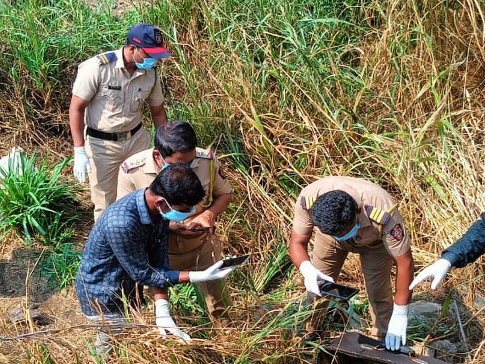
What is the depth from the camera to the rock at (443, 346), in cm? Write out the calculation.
Opposite edges: (431, 343), (458, 350)
Real span parallel to the image plane ≈ 16.5 cm
Span in the image = √((458 − 431)² + (350 − 343)²) = 28 px
Focal length ≈ 700 px
Distance from the camera = focal length × real span ÷ span in the image = 700 × 16.5 ÷ 28 = 412.5 cm
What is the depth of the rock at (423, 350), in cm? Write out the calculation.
Opposite edges: (411, 347), (435, 353)
Real span parallel to the image plane ≈ 14.3 cm
Span in the image = √((435 − 411)² + (353 − 347)²) = 25 px
Distance from the camera = focal length × real span ÷ span in the image = 700 × 14.3 ÷ 25 = 400.4 cm
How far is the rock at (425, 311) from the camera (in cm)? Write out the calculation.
Opposite edges: (408, 310), (442, 307)
Real span parallel to the image plane ≈ 21.5 cm
Span in the image = √((442 − 408)² + (310 − 307)²) = 34 px
Distance from the camera = focal length × real span ÷ span in the image = 700 × 21.5 ÷ 34 = 442.6 cm
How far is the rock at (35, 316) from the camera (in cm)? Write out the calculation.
Opposite edges: (8, 318), (51, 320)
Real span parallel to the image plane ≈ 28.0 cm
Span in the image = √((51 − 8)² + (320 − 318)²) = 43 px
Distance from the camera = focal length × real span ÷ span in the image = 700 × 28.0 ÷ 43 = 455.8 cm
